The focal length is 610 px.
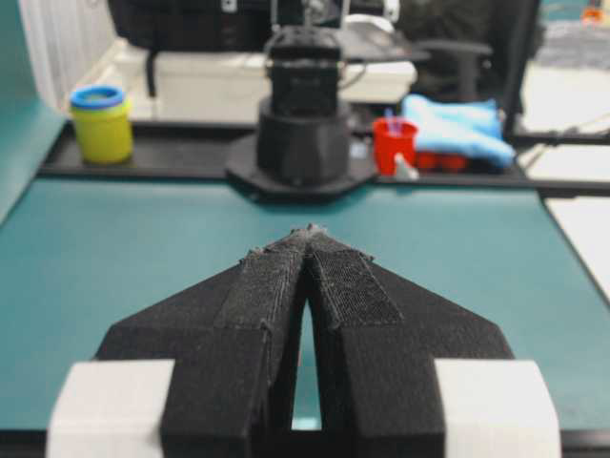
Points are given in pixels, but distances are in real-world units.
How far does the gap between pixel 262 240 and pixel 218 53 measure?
77.3 cm

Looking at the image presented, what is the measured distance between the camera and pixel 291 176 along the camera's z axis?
76.5 cm

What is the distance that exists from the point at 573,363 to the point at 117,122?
647 millimetres

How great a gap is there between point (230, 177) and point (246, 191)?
3.0 centimetres

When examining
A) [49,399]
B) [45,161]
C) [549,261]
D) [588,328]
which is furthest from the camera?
[45,161]

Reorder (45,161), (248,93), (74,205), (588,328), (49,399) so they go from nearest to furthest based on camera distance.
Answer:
(49,399) → (588,328) → (74,205) → (45,161) → (248,93)

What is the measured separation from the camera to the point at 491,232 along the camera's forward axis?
749mm

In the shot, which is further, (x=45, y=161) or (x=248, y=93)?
(x=248, y=93)

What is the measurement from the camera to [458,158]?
88.9 centimetres

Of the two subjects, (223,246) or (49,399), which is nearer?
(49,399)

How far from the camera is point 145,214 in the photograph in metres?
0.776

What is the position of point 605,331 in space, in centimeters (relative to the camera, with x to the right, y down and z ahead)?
(30.2, 10.3, 58.5)

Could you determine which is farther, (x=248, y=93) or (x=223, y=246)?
(x=248, y=93)

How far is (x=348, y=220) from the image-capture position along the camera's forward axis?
0.768 metres

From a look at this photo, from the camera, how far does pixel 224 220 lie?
0.765 meters

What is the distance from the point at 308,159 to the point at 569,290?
0.331 meters

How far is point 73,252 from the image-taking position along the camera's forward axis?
0.699 meters

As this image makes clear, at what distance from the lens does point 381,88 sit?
4.346 feet

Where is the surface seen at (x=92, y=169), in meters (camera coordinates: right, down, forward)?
(-0.285, -0.079, 0.857)

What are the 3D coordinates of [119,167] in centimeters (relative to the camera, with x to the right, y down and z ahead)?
(-25.1, -8.3, 87.2)

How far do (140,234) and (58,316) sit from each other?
0.163 m

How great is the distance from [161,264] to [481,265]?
14.22 inches

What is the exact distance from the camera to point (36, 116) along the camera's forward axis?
0.852 meters
